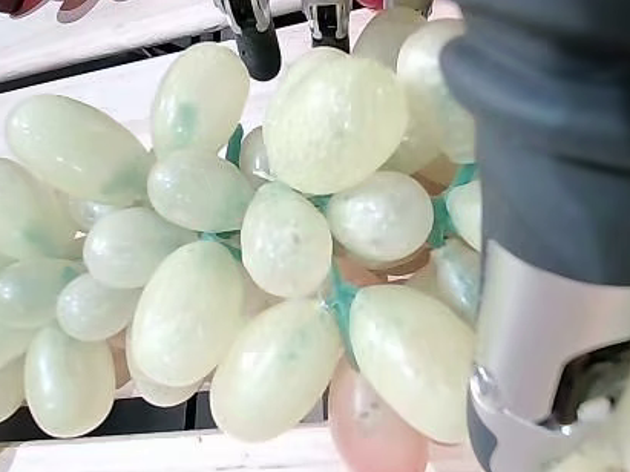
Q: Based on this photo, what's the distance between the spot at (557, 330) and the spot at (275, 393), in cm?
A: I'd say 6.9 cm.
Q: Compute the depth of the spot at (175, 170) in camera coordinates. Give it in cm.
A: Its depth is about 12.8 cm.
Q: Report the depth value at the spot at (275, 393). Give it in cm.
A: Roughly 11.0 cm from the viewpoint.
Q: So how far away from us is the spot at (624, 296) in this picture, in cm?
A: I'd say 5.3 cm.
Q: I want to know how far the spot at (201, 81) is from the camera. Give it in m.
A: About 0.133 m from the camera.
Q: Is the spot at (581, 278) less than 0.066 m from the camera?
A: yep
